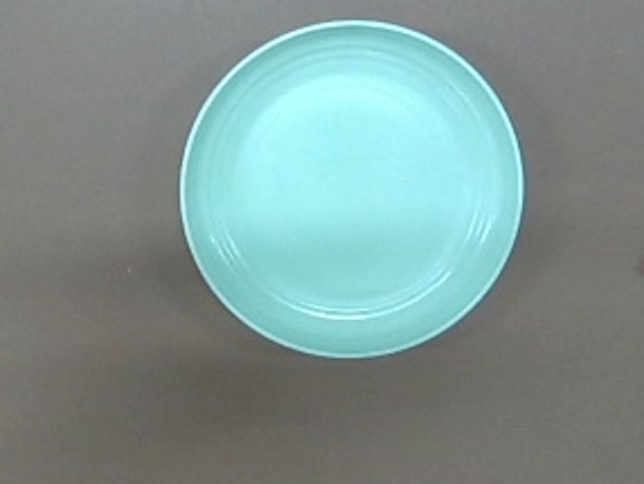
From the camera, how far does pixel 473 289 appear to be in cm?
51.8

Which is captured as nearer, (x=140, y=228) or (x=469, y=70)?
(x=469, y=70)

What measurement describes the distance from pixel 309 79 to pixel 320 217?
8.2 centimetres

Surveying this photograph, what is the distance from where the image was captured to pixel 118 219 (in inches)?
20.66

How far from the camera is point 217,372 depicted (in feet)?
1.800

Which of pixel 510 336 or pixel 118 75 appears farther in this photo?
pixel 510 336

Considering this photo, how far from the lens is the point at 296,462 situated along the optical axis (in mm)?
564

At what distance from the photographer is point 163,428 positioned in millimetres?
555

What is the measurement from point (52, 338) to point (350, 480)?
0.209 meters

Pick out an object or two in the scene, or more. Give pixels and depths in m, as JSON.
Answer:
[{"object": "green plate", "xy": [352, 192], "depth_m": 0.522}]

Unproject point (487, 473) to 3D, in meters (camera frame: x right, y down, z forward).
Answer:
(0.104, 0.147, 0.571)

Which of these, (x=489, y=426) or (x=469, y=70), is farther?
(x=489, y=426)

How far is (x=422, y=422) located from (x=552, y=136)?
195 mm

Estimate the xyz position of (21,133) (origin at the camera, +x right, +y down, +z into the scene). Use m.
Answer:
(-0.181, -0.065, 0.511)

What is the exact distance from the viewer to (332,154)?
0.516 metres

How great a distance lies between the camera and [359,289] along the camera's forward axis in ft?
1.751

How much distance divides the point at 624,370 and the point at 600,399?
0.079ft

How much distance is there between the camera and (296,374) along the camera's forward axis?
0.551m
